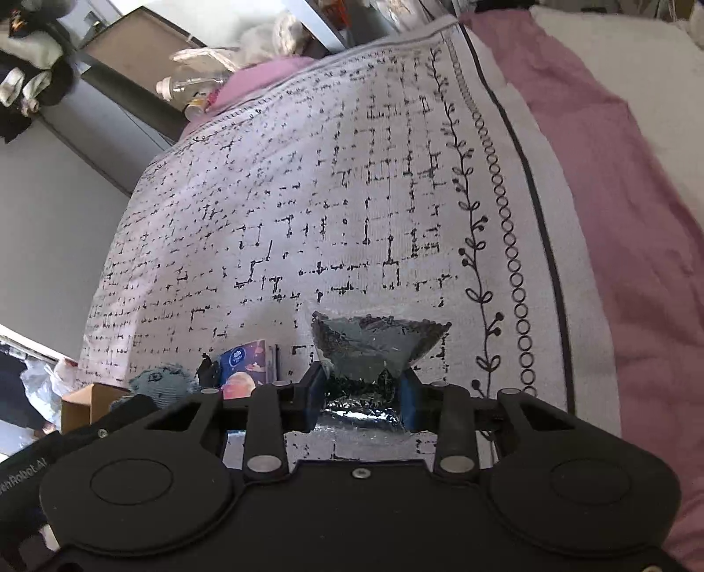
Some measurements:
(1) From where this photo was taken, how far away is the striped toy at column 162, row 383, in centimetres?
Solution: 16.6
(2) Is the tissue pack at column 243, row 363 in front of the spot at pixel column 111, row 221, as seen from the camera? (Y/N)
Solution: Y
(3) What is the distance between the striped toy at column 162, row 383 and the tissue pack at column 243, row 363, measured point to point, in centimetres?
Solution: 8.1
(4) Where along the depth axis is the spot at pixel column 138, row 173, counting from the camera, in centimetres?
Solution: 130.0
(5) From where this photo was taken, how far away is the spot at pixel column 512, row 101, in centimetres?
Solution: 28.3
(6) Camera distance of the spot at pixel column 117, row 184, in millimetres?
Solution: 1342
